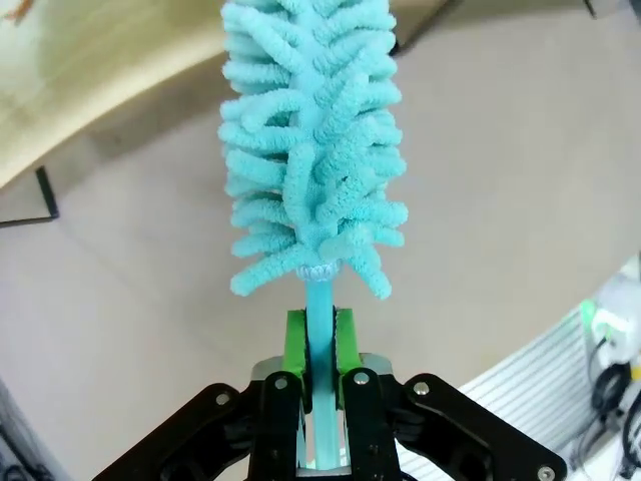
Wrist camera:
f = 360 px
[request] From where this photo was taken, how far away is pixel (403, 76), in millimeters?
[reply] 355 millimeters
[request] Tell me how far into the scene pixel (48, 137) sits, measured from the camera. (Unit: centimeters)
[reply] 17.0 centimeters
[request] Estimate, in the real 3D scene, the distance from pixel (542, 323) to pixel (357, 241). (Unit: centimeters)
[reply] 44.6 centimeters
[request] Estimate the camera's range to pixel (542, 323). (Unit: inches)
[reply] 16.8 inches
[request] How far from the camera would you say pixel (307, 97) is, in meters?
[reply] 0.100 meters
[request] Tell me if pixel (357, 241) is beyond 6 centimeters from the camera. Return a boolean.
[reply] true
